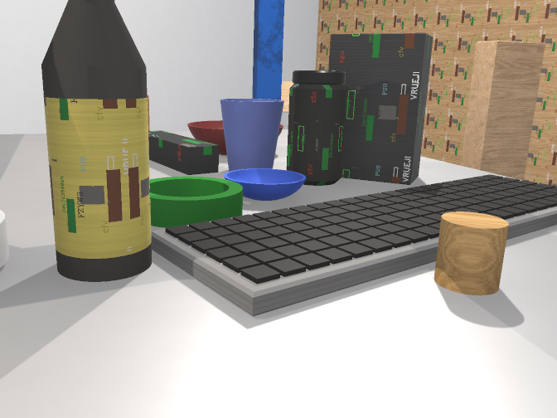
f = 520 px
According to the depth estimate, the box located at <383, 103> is 615 millimeters from the camera.
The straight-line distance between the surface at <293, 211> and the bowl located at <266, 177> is 158 millimeters.
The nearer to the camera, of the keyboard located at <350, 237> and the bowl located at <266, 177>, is the keyboard.
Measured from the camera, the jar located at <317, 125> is 581 millimeters away.
